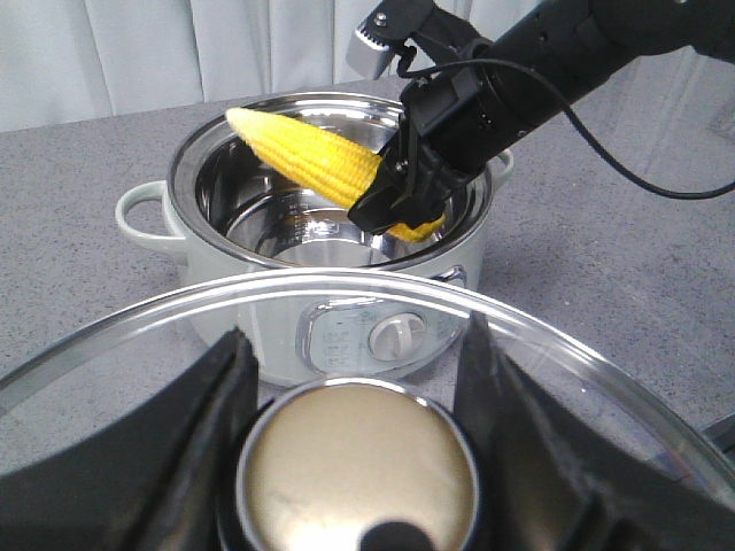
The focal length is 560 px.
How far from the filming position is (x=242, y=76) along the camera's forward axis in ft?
2.495

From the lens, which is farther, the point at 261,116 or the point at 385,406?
the point at 261,116

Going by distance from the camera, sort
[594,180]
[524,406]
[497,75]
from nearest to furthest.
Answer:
[524,406] < [497,75] < [594,180]

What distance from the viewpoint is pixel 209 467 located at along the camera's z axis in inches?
3.42

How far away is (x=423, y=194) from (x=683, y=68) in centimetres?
81.4

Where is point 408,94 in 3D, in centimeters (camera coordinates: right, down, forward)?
(2.5, -9.7, 35.1)

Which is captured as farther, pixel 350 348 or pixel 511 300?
pixel 511 300

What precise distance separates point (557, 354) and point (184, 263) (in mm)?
278

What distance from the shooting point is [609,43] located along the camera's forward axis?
278 mm

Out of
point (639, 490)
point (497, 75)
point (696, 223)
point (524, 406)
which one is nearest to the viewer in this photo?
point (639, 490)

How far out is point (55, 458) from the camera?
0.071 meters

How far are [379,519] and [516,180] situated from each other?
0.611m

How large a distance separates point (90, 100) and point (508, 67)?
58.0 cm

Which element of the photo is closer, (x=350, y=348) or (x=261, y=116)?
(x=350, y=348)

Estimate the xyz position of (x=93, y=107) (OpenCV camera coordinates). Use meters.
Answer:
(-0.341, -0.177, 0.705)

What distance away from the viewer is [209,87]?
0.748m

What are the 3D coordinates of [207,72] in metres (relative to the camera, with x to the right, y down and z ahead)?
(-0.208, -0.229, 0.732)

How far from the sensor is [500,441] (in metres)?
0.098

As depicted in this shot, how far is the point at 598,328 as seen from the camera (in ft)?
1.604

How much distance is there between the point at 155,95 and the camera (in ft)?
2.383

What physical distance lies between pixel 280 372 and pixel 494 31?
73.8cm

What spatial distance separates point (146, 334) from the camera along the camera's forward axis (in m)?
0.182
